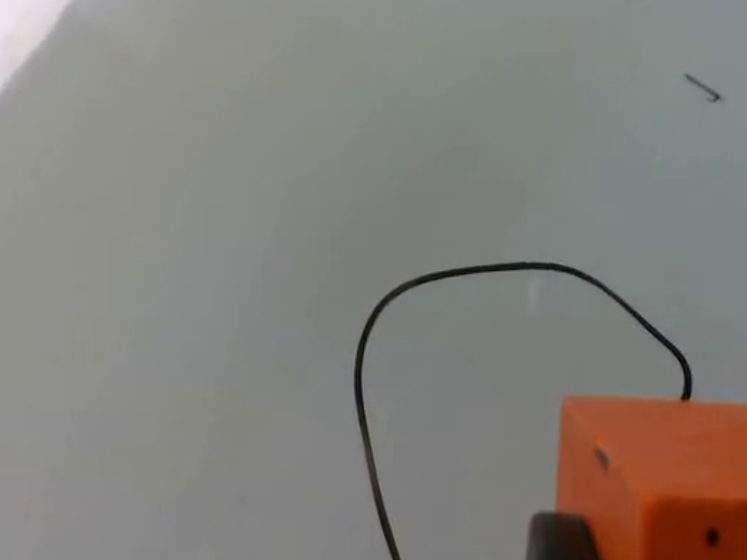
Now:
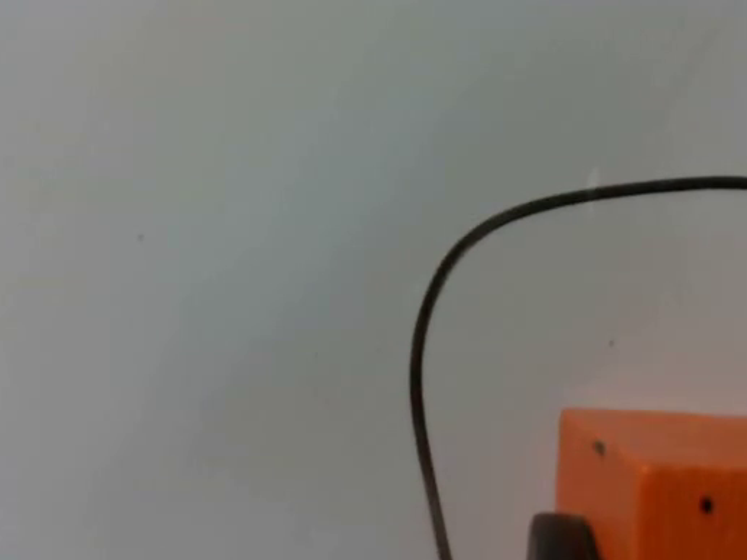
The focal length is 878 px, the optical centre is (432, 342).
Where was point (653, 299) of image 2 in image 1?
[497, 332]
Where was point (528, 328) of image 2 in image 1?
[425, 348]
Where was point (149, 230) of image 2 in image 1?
[202, 290]
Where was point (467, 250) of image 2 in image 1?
[389, 303]
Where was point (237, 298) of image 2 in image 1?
[253, 330]
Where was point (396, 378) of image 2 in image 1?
[347, 378]
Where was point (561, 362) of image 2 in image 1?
[444, 368]
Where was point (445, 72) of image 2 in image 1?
[377, 203]
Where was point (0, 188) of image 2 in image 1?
[114, 265]
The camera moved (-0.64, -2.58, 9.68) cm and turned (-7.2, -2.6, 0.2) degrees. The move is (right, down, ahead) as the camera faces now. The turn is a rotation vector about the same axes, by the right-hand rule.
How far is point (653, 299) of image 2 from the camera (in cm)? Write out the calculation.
In image 1: (497, 332)
Lens distortion: small
Corrected for the turn = (497, 332) rotated by (7.2, 2.6, -0.2) degrees = (538, 220)
Shift in x = 538 - 653 = -115 px
Pixels from centre = 538 - 432 = 106 px
Depth = (focal length × move right - pixels from centre × move ahead) / shift = (878 × (-0.64) - 106 × 9.68) / (-115) = (-561.92 - 1026.08) / (-115) = -1588 / (-115) = 13.8 cm
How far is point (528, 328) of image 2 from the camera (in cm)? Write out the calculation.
In image 1: (425, 348)
Lens distortion: small
Corrected for the turn = (425, 348) rotated by (7.2, 2.6, -0.2) degrees = (465, 237)
Shift in y = 237 - 328 = -91 px
Pixels from centre = 237 - 342 = -105 px
Depth = (focal length × move down - pixels from centre × move ahead) / shift = (878 × (-2.58) - (-105) × 9.68) / (-91) = (-2265.24 - (-1016.4)) / (-91) = -1248.84 / (-91) = 13.7 cm
